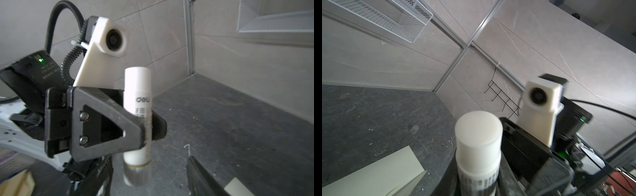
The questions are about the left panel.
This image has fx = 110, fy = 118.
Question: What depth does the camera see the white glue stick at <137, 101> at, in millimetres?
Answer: ~89 mm

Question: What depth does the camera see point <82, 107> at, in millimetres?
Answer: ~101 mm

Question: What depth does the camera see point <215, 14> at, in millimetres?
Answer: ~522 mm

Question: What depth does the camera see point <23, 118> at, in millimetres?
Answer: ~191 mm

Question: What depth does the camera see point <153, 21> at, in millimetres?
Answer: ~597 mm

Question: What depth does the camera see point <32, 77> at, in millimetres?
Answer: ~145 mm

